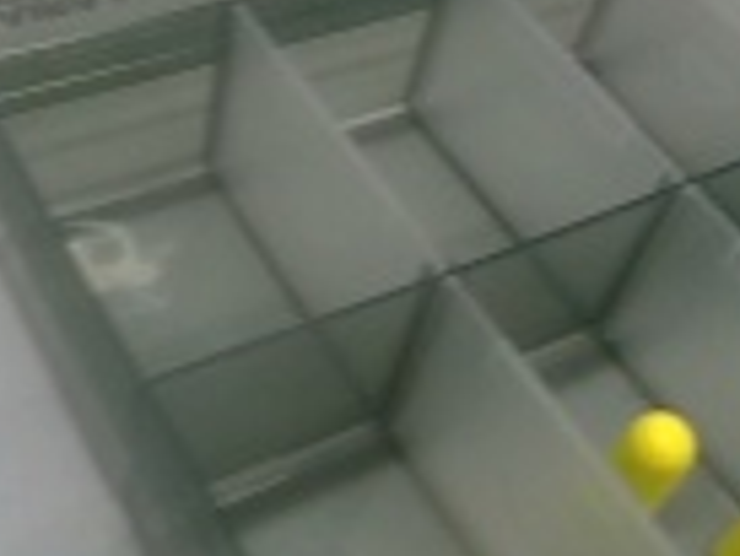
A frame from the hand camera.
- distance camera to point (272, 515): 18.5 cm
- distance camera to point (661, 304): 20.5 cm
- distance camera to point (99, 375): 15.1 cm
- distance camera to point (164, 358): 19.9 cm
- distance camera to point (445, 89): 23.5 cm
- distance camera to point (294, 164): 19.5 cm
